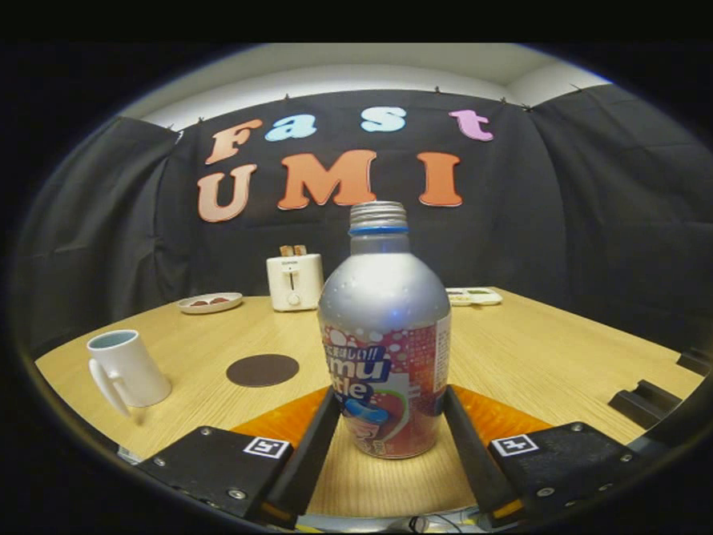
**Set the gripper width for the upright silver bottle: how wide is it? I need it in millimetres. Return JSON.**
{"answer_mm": 59}

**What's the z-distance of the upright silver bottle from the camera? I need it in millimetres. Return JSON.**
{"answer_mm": 106}

